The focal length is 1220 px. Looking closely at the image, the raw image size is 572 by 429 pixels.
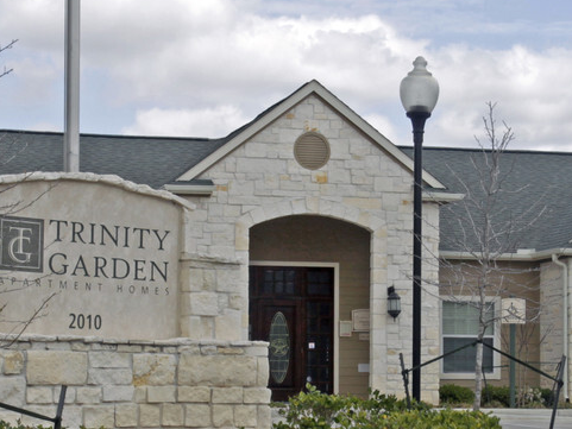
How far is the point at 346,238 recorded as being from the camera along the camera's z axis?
25.7m

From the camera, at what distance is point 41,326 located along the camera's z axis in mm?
10939

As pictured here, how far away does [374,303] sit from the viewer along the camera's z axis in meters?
24.5

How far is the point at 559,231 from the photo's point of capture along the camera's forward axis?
27622mm

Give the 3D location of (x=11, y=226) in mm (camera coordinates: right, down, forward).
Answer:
(-2449, 106, 10759)

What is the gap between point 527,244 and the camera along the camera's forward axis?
1096 inches

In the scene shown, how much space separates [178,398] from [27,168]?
1566 centimetres

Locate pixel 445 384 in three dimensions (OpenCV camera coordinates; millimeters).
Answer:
(3423, 3661, 26174)

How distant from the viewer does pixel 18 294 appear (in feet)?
35.5

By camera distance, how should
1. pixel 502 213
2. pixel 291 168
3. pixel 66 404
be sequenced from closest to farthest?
pixel 66 404, pixel 291 168, pixel 502 213

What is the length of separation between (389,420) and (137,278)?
10.00 feet

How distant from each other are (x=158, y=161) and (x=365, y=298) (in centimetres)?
558

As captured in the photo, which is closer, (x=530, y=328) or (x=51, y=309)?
(x=51, y=309)

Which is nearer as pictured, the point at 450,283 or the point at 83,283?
the point at 83,283

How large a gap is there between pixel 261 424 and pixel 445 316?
1545cm

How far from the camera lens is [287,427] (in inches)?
351

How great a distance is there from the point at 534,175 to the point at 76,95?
62.1ft

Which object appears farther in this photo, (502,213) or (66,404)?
(502,213)

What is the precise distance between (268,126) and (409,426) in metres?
15.0

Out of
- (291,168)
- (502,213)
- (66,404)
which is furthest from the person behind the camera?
(502,213)

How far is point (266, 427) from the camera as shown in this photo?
11819 mm

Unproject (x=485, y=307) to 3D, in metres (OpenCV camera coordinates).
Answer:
(4.33, 2.02, 26.46)

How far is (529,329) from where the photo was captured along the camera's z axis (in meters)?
27.3
